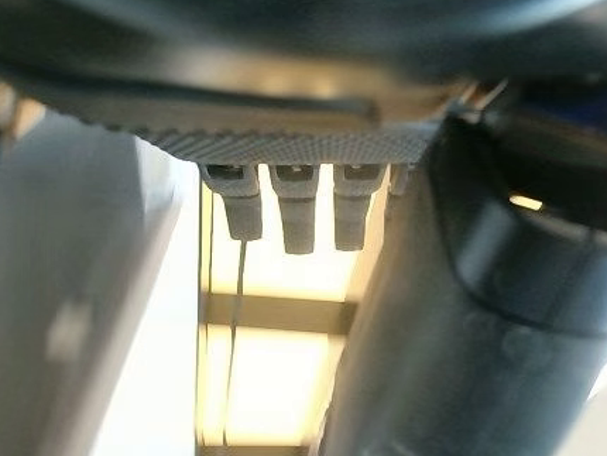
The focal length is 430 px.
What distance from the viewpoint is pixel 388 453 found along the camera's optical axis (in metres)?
0.06

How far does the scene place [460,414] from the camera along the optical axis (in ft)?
0.18

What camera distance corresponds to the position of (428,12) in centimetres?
4.8

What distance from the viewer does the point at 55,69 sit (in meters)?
0.06

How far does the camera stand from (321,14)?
0.163 feet

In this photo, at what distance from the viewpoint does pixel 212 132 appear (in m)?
0.07

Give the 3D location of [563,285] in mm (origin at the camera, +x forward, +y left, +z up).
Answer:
(48, -31, -7)

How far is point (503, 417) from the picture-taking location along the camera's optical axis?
55 mm

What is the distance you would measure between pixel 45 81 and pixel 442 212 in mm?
51

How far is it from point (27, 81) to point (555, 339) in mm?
73

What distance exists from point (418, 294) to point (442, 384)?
1.3 cm

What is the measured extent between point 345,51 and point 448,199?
0.82 inches

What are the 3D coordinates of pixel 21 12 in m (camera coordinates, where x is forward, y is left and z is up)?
(0.053, 0.030, 0.023)

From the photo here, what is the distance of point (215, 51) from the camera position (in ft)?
0.17

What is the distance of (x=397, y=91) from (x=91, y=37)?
36 mm

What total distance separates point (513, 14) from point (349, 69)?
1.8 cm

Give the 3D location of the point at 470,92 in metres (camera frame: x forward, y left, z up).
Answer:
(0.054, -0.021, 0.017)

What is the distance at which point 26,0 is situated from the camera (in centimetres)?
5.2
